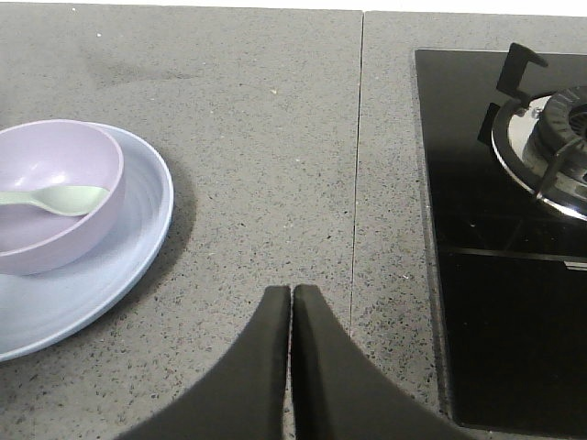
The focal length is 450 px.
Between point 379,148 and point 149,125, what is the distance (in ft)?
0.753

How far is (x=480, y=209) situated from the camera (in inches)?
14.27

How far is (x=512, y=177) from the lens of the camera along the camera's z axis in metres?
0.383

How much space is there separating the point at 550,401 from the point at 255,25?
0.519 metres

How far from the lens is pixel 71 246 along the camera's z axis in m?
0.300

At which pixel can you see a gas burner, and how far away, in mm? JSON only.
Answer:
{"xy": [551, 137], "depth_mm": 376}

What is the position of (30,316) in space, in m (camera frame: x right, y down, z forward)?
(-0.176, 0.074, 0.306)

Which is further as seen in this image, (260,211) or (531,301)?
(260,211)

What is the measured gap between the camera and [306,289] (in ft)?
0.364

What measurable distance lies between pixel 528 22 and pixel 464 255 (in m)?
0.395

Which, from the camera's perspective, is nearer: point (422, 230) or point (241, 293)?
point (241, 293)

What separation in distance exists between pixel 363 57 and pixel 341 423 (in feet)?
1.694

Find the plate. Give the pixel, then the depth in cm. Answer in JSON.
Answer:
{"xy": [138, 238], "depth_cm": 34.9}

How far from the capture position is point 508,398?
0.869ft

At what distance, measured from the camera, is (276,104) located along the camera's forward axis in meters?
0.474

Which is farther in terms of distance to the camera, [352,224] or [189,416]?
[352,224]

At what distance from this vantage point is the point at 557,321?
0.296 metres

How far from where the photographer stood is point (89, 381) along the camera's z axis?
11.19 inches

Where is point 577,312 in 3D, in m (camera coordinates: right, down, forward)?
(0.186, 0.069, 0.299)
